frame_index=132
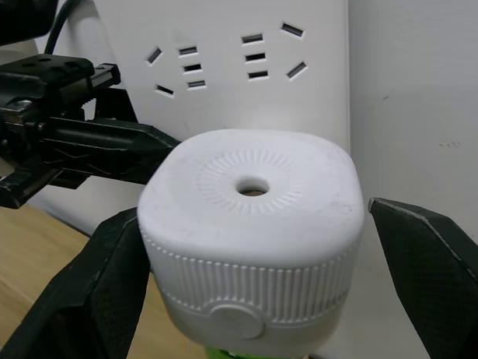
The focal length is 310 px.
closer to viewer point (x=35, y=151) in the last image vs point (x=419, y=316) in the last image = point (x=419, y=316) in the last image
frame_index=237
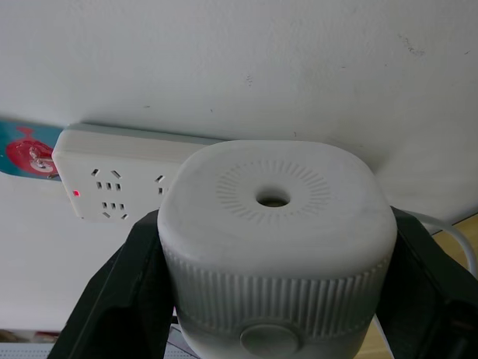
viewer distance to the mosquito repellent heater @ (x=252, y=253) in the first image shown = 6.3 centimeters
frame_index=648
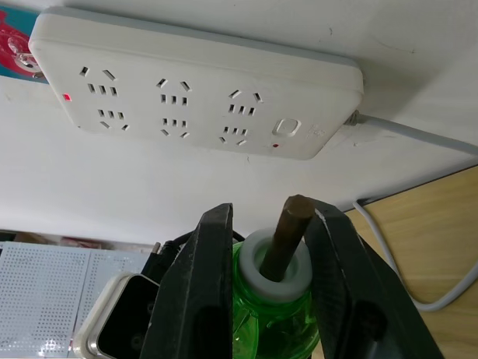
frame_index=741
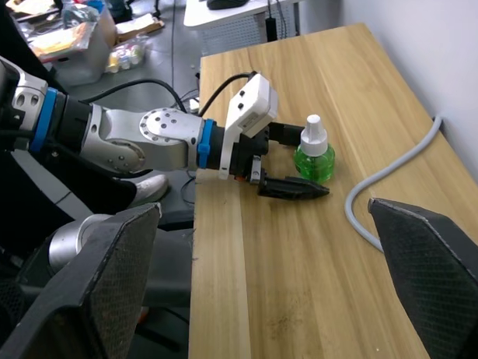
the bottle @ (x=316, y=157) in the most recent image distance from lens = 35.8 centimeters
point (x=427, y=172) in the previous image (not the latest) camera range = 33.0 centimeters
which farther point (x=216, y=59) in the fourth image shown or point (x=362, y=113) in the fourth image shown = point (x=216, y=59) in the fourth image shown
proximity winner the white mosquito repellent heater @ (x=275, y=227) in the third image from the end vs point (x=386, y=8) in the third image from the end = the white mosquito repellent heater @ (x=275, y=227) in the third image from the end
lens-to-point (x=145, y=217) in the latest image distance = 9.1 centimeters
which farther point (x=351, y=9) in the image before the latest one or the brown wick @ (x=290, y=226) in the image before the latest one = point (x=351, y=9) in the image before the latest one
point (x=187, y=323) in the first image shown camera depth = 7.8 centimeters
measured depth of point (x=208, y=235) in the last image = 35.7 centimeters
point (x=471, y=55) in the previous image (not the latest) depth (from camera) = 16.3 centimeters
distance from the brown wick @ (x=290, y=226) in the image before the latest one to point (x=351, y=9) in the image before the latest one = 12.2 centimeters
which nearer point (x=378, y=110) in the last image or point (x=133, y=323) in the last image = point (x=133, y=323) in the last image
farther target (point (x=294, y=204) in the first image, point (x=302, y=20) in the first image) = point (x=302, y=20) in the first image
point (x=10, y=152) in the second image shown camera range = 20.1 centimeters
